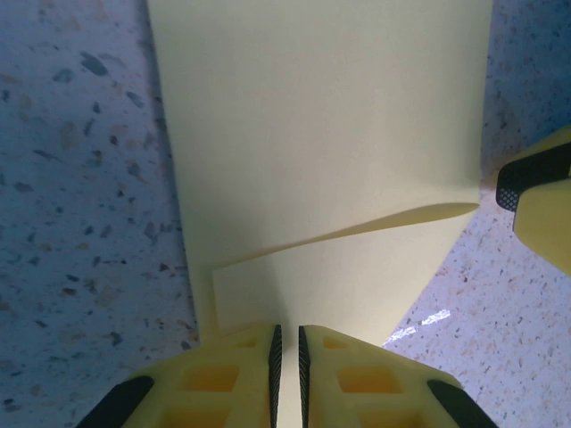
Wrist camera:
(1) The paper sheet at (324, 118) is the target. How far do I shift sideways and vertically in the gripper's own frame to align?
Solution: right by 0.9 centimetres and up by 5.3 centimetres
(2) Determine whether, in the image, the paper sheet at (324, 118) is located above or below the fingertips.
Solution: above
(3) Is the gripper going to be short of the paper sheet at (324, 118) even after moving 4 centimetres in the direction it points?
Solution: no
